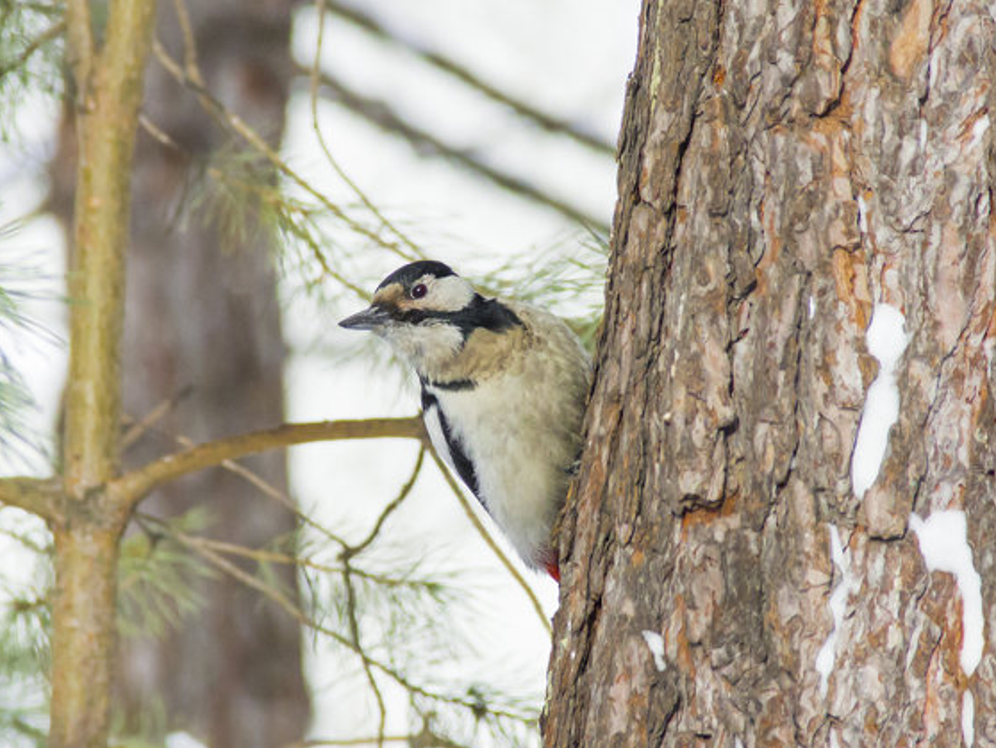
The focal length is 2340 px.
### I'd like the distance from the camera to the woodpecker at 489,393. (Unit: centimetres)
105.8 centimetres.

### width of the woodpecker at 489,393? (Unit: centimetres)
7.9 centimetres.

